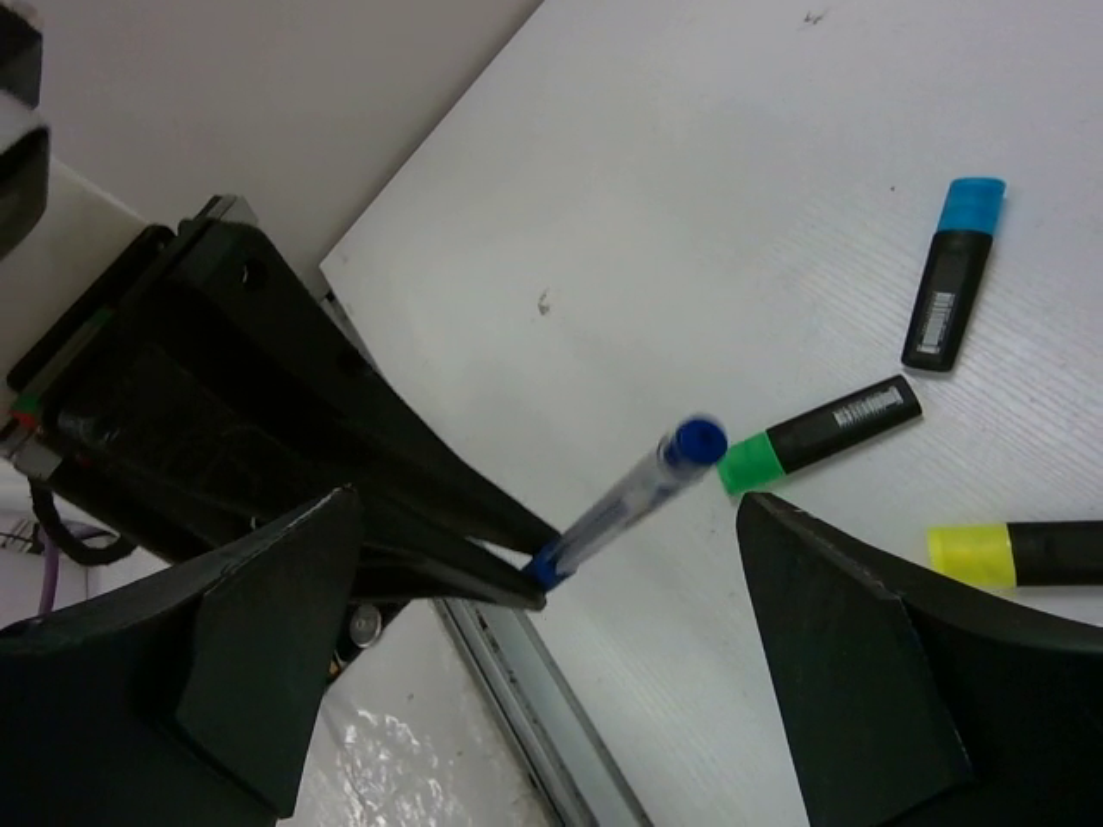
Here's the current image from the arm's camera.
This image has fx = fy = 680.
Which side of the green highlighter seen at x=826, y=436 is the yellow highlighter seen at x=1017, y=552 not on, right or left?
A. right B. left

B. left

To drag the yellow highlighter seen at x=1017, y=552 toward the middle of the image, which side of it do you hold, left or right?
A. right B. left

B. left

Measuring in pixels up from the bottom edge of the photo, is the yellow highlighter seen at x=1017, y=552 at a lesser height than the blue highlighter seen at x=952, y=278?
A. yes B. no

A. yes

